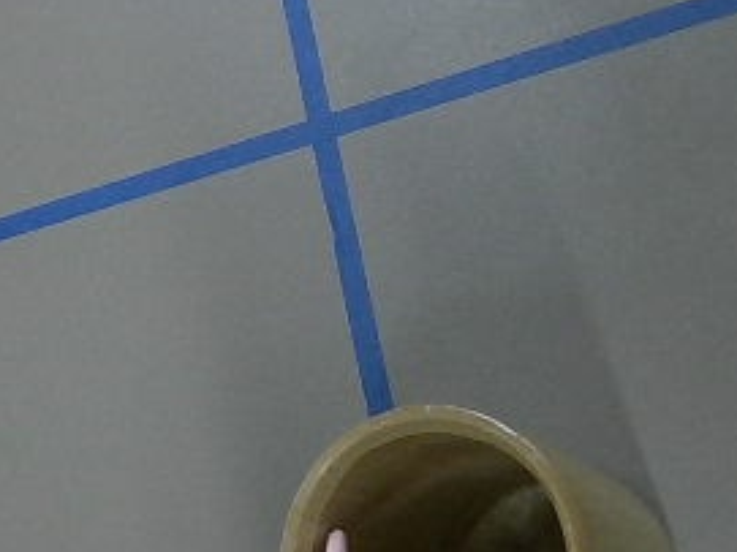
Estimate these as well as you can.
Question: Can you measure the point at (224, 409) to the point at (501, 53)? In inches, please.
Answer: 6.8 in

Question: Which one's nearer, the point at (390, 458) or the point at (493, 338)?
Answer: the point at (390, 458)

Question: how about the point at (224, 409), is it farther than 40 in from the camera
Answer: no

Question: What is the direct line distance between the point at (433, 289) and the point at (681, 164)? In inches, please.
Answer: 3.9 in

Question: How far from the camera would you say the point at (501, 53) is? In inches, please.
Answer: 18.9 in

Question: How far off is the point at (441, 14) from whoever took this picture? In inches, please.
Answer: 19.3 in

Question: If I'm looking through this camera, how far away is the point at (681, 164)? In inches, please.
Answer: 17.9 in

